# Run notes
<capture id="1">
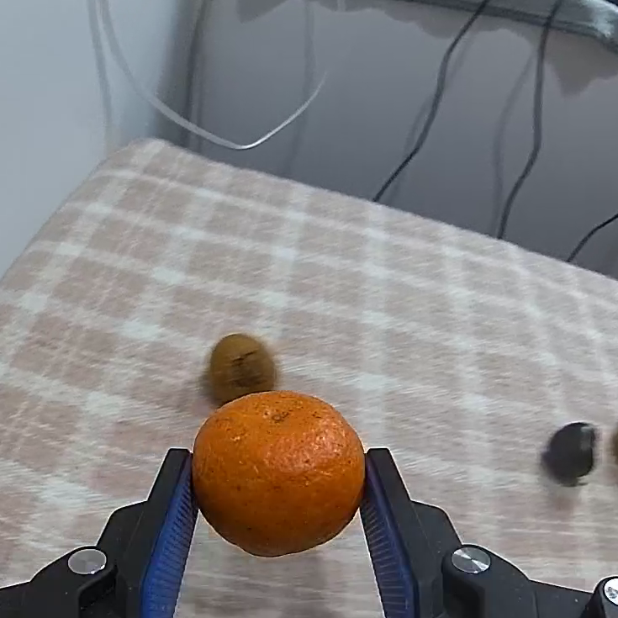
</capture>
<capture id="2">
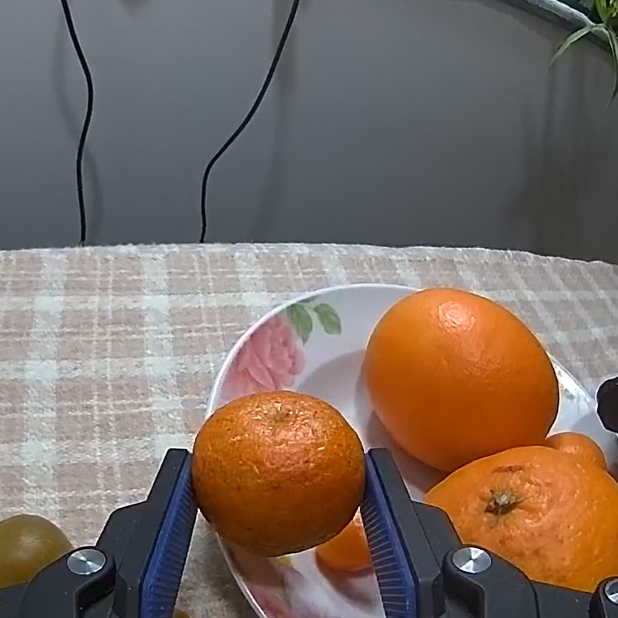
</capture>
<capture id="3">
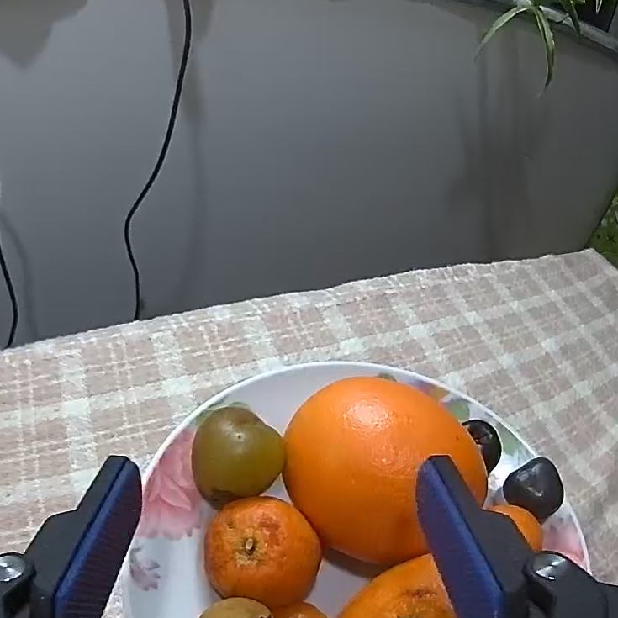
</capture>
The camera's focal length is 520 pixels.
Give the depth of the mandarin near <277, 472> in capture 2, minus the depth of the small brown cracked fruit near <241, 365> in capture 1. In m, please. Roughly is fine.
-0.08 m
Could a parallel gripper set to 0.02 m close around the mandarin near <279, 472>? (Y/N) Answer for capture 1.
N
